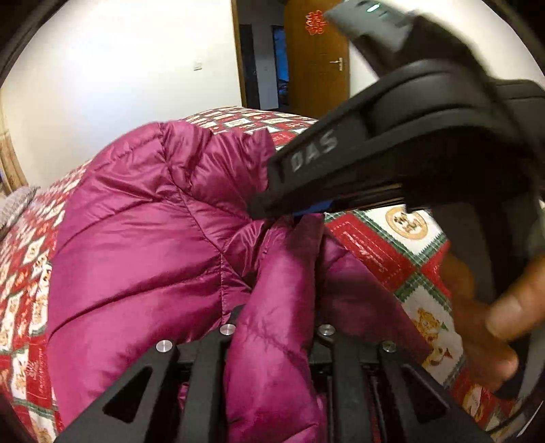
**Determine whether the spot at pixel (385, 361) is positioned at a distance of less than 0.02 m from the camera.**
no

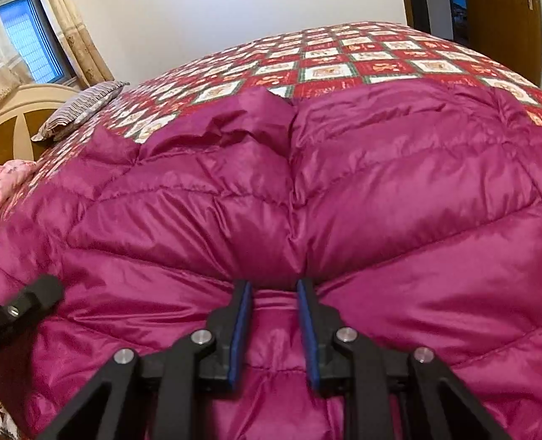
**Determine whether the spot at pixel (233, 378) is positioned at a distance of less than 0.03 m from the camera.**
no

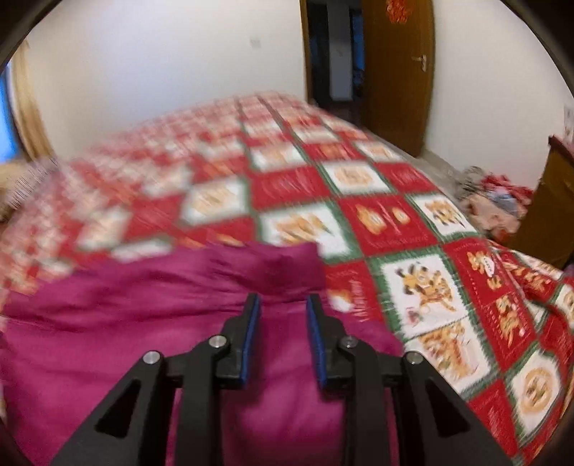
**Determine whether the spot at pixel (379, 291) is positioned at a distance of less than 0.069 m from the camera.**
no

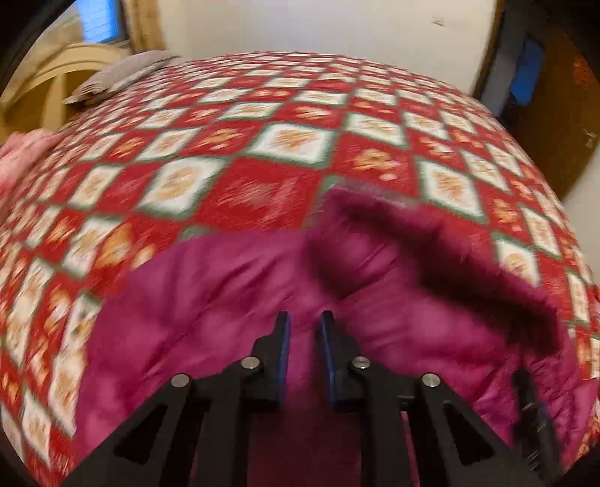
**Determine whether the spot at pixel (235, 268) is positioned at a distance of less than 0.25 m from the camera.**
yes

